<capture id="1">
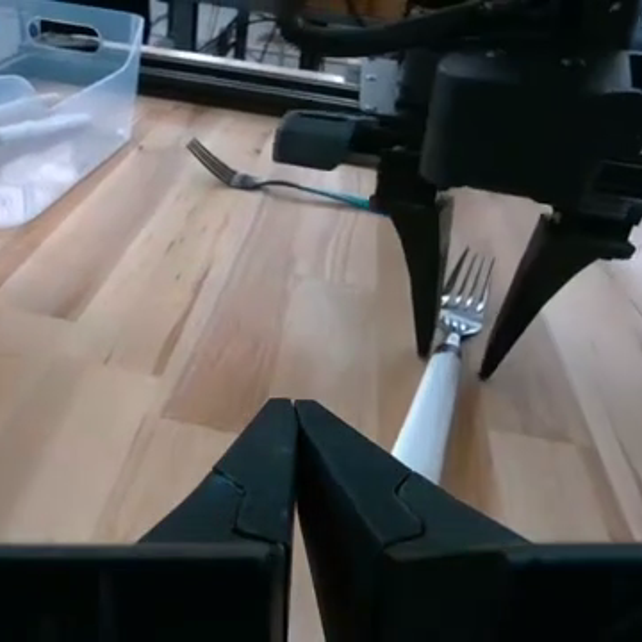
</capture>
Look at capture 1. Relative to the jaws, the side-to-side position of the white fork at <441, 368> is 7 cm to the right.
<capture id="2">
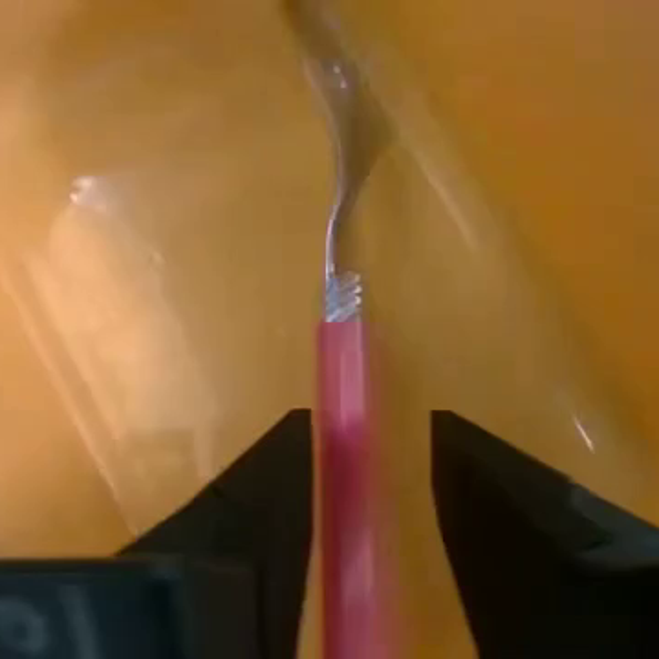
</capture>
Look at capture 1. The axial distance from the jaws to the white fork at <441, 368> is 13 cm.
